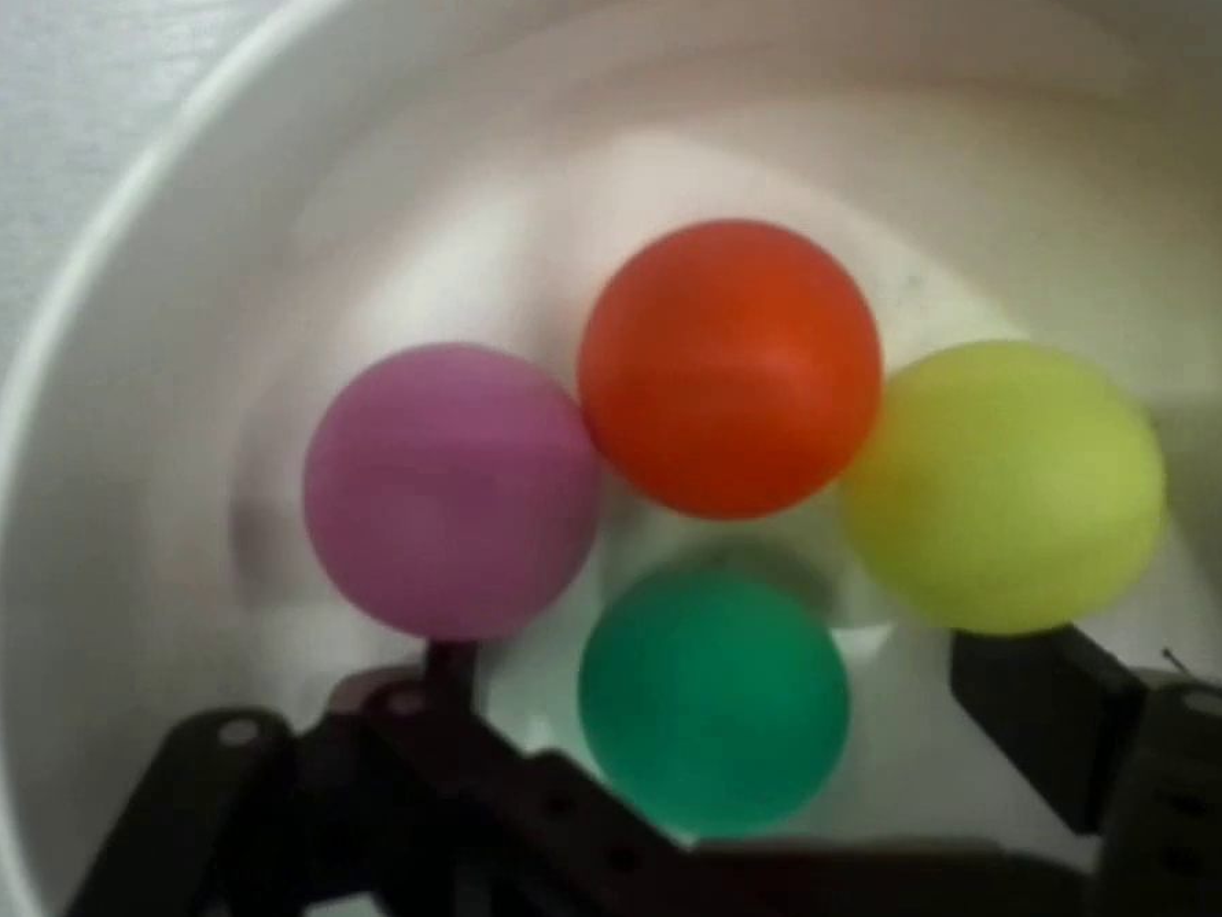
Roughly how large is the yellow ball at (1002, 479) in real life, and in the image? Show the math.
Actual span ≈ 3.9 cm
Opposite edges: (1002, 341), (1002, 634)
Span in pixels = 634 - 341 = 293 px
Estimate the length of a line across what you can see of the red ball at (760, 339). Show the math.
Actual span ≈ 3.8 cm
Opposite edges: (623, 477), (838, 262)
Span in pixels = sqrt((838 - 623)^2 + (477 - 262)^2) = 304 px
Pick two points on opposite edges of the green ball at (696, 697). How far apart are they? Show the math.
Actual span ≈ 3.9 cm
Opposite edges: (580, 725), (843, 663)
Span in pixels = sqrt((843 - 580)^2 + (725 - 663)^2) = 270 px
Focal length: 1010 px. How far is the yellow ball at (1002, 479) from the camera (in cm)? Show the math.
Distance = focal length * actual span / span in pixels = 1010 * 3.9 / 293 = 13.4 cm
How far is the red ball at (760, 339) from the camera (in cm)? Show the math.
Distance = focal length * actual span / span in pixels = 1010 * 3.8 / 304 = 12.6 cm
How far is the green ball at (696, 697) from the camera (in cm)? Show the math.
Distance = focal length * actual span / span in pixels = 1010 * 3.9 / 270 = 14.6 cm
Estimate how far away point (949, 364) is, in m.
0.134
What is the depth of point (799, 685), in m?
0.141
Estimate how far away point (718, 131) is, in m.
0.141
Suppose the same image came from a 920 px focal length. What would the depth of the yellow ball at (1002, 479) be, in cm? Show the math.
Distance = focal length * actual span / span in pixels = 920 * 3.9 / 293 = 12.2 cm
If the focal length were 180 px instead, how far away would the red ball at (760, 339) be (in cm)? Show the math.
Distance = focal length * actual span / span in pixels = 180 * 3.8 / 304 = 2.2 cm
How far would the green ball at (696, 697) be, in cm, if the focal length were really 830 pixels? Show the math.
Distance = focal length * actual span / span in pixels = 830 * 3.9 / 270 = 12.0 cm
